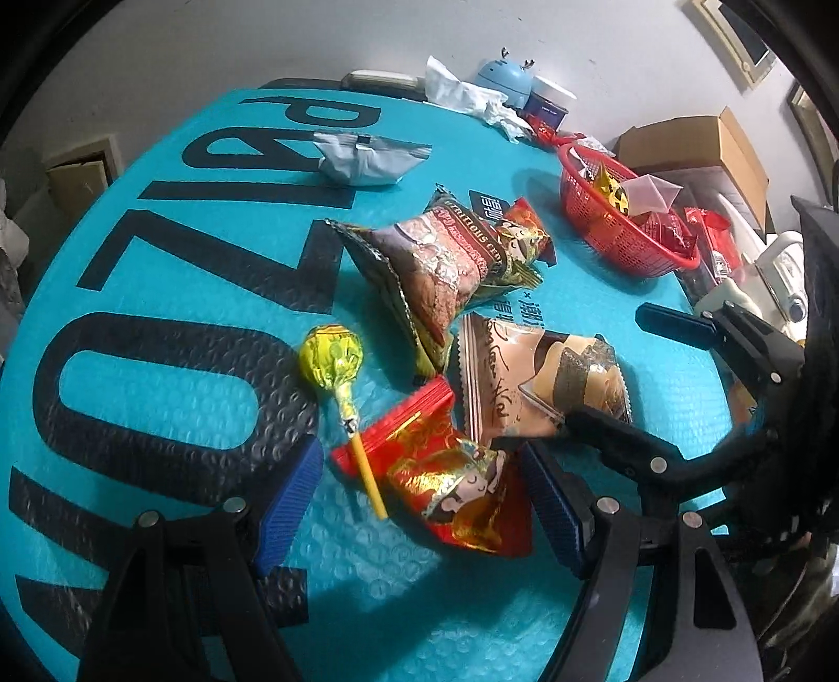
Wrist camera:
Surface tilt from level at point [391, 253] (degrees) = 60
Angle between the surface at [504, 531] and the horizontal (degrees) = 8
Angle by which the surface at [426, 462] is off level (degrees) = 34
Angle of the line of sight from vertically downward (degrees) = 34
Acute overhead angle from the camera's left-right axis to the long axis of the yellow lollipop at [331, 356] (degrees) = 69
